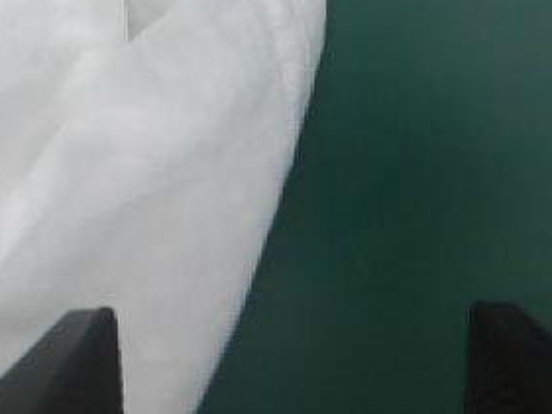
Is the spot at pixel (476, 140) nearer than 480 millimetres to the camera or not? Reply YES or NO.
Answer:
YES
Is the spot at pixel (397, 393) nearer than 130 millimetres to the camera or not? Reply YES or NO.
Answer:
NO
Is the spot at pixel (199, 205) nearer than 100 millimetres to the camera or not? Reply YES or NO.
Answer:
NO
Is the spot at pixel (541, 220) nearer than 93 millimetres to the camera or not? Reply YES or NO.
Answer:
NO
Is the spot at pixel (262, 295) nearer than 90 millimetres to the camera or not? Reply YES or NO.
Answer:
NO
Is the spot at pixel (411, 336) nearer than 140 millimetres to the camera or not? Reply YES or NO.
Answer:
NO
